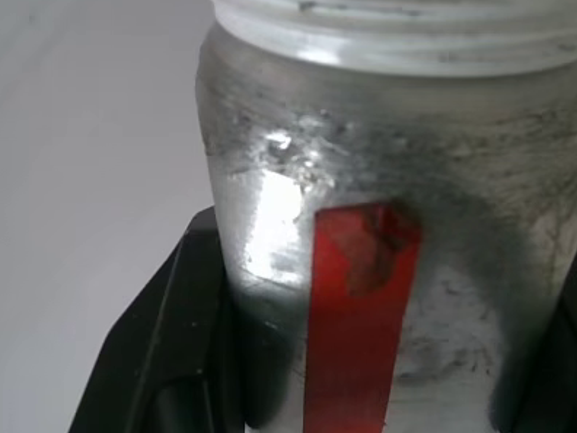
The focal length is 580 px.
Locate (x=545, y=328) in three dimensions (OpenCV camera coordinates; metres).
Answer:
(0.031, 0.014, 0.069)

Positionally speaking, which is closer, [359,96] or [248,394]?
[359,96]

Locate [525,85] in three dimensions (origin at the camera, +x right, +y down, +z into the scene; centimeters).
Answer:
(2.3, -1.3, 5.3)

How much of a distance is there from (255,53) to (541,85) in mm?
28

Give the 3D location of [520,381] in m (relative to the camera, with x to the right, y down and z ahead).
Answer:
(0.029, 0.021, 0.071)

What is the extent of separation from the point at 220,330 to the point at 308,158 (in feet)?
0.081

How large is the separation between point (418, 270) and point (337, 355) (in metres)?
0.014

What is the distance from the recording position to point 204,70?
6.3 centimetres

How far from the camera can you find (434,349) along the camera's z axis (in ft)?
0.205

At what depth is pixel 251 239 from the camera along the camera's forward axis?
62 millimetres

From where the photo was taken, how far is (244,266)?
0.065m

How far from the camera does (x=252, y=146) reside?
5.8 cm

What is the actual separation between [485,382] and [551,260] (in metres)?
0.017

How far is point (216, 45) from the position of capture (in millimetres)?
61

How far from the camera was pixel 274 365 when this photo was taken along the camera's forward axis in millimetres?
70

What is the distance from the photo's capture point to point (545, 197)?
0.057 m

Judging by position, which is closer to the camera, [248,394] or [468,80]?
[468,80]

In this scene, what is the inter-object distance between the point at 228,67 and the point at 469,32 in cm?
2.4

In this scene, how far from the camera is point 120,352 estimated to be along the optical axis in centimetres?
6.5
